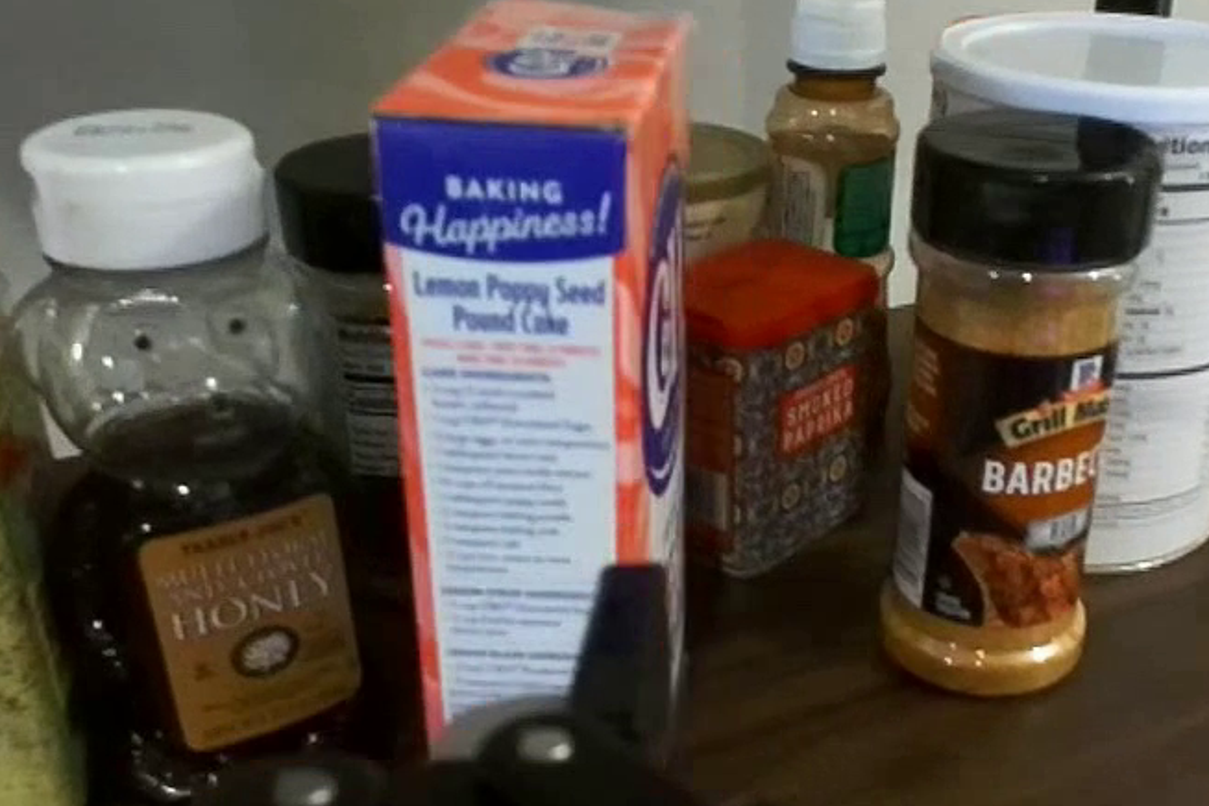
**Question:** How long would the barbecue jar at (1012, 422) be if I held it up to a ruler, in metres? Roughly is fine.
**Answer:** close to 0.14 m

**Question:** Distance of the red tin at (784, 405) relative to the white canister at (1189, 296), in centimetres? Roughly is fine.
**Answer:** I get 11 cm.

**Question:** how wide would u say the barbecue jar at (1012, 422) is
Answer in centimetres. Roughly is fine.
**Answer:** Close to 5 cm.

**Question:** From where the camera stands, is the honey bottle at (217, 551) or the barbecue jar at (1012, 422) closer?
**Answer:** That would be the honey bottle.

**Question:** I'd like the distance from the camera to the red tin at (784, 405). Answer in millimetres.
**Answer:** Its depth is about 371 mm.

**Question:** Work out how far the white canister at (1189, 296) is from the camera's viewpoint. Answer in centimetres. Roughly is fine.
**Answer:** Depth: 36 cm.

